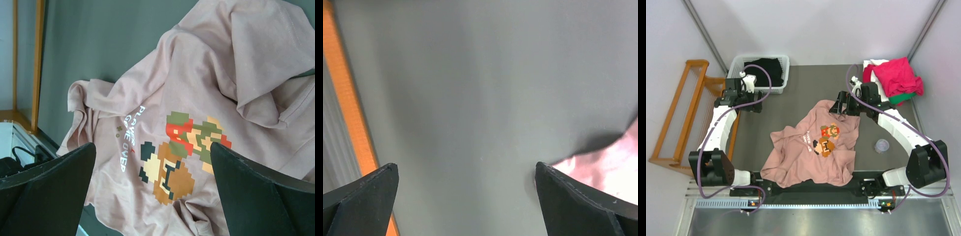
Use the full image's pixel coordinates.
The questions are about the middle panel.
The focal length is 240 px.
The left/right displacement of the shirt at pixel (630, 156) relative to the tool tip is 185 millimetres right.
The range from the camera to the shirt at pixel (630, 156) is 262 millimetres.
